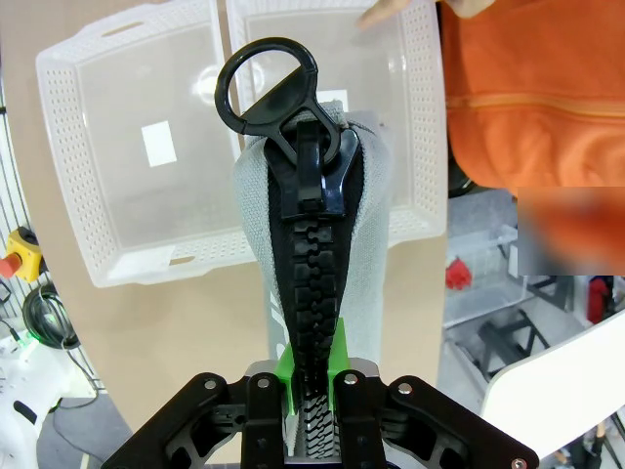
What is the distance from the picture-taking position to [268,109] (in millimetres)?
112

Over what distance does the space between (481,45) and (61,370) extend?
36.56 inches

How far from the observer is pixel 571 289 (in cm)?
122.3

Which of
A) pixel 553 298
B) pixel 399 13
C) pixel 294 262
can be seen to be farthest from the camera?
pixel 553 298

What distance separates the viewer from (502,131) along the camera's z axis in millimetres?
378

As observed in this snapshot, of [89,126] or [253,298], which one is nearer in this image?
[89,126]

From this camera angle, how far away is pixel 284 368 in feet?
0.382

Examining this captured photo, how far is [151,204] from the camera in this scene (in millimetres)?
416

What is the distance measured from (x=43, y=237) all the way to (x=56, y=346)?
315 mm

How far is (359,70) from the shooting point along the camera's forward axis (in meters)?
0.386

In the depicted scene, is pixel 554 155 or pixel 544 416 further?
pixel 544 416

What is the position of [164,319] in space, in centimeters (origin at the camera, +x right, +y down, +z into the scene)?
(-21.8, 11.4, 47.9)

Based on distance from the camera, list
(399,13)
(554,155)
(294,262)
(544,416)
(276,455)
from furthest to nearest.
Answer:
(544,416)
(399,13)
(554,155)
(294,262)
(276,455)

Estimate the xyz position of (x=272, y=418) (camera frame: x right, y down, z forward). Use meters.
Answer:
(-0.011, 0.048, 0.088)

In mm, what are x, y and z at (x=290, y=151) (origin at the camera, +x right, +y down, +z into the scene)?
(-7, -29, 111)

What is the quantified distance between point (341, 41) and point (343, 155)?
1.079 ft

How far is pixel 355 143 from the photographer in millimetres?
116

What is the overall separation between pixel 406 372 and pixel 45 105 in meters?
0.658

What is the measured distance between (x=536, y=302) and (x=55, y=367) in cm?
211.4

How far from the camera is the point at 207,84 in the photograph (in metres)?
0.372

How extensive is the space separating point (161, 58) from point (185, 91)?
0.052 meters

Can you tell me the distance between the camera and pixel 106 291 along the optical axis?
17.81 inches
